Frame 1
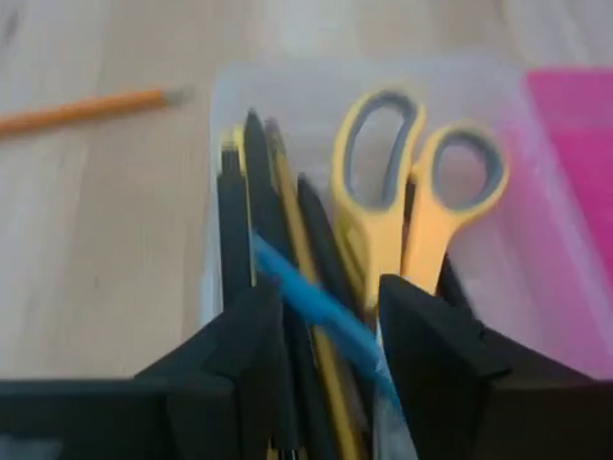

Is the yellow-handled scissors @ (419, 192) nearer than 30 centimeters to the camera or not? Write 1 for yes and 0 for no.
1

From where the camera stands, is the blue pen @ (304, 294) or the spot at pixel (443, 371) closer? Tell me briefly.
The spot at pixel (443, 371).

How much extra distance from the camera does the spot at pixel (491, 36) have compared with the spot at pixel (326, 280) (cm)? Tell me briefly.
Around 9.1 centimeters, I think.

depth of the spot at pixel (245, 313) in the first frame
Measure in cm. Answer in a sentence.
Its depth is about 8.1 centimeters.

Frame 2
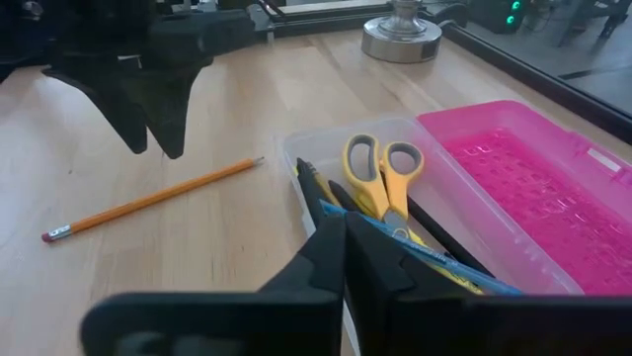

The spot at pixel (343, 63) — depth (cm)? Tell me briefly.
About 50.3 centimeters.

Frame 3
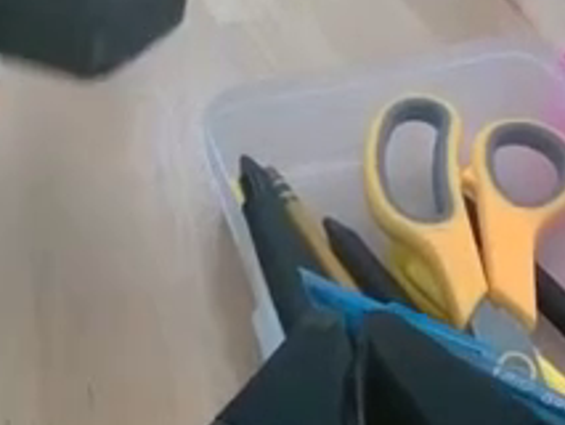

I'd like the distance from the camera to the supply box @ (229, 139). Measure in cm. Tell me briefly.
Somewhere near 30.3 centimeters.

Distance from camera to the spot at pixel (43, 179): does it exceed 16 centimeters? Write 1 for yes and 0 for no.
1

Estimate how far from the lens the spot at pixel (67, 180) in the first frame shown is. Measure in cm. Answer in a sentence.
I'd say 18.2 centimeters.

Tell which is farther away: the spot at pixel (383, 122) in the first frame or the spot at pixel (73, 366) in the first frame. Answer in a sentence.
The spot at pixel (383, 122) in the first frame is the more distant one.

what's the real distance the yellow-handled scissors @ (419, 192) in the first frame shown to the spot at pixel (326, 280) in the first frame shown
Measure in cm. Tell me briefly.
Close to 5.2 centimeters.

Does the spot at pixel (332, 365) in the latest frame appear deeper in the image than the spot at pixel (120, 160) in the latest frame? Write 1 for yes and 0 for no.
0

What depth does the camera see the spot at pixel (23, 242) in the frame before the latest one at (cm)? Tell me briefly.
25.2 centimeters, roughly.

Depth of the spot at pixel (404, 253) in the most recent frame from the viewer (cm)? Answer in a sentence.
It's about 27.1 centimeters away.

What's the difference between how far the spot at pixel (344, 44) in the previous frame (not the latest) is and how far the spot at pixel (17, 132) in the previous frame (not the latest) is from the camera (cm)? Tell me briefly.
Roughly 19.5 centimeters.

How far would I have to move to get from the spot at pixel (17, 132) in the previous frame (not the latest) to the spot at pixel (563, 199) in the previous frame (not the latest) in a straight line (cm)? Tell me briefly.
Close to 57.8 centimeters.

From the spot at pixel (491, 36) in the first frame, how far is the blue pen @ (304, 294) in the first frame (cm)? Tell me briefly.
Roughly 21.0 centimeters.

